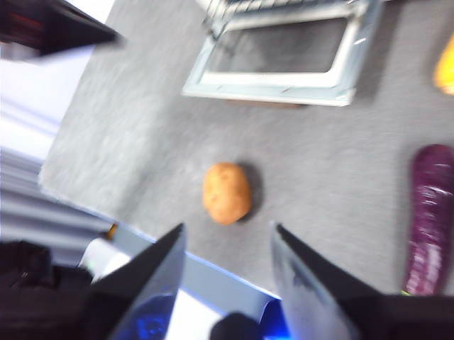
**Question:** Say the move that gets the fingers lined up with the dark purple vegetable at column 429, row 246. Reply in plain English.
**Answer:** The planar move that aligns the end effector with the dark purple vegetable at column 429, row 246 is 6.9 inches right and 3.8 inches down.

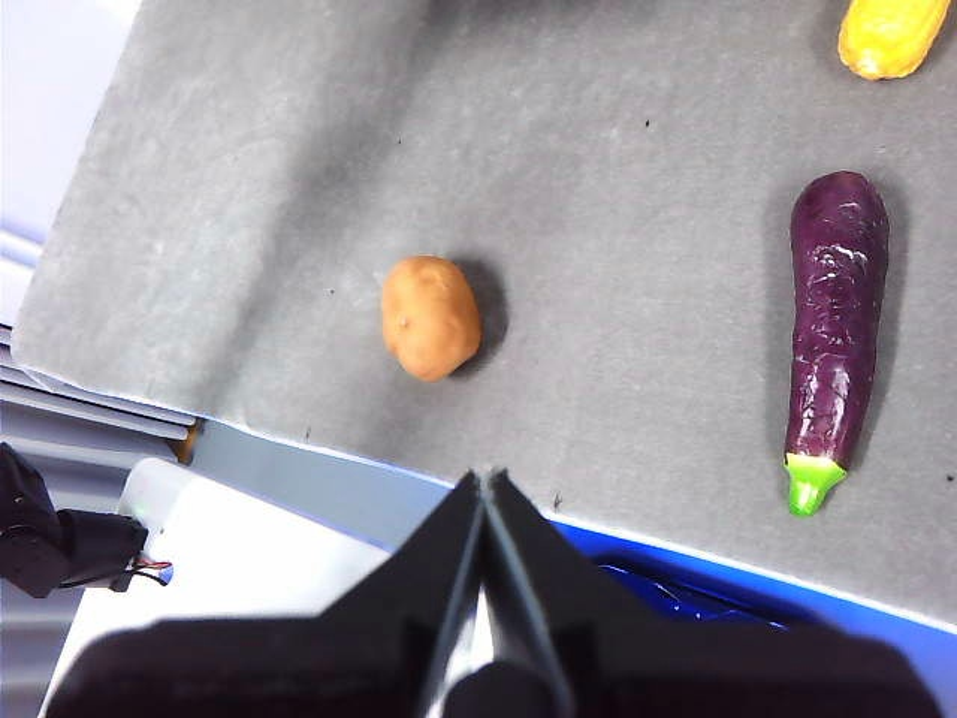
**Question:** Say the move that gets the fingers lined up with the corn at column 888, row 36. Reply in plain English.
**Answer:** The planar move that aligns the end effector with the corn at column 888, row 36 is 7.9 inches right and 3.9 inches up.

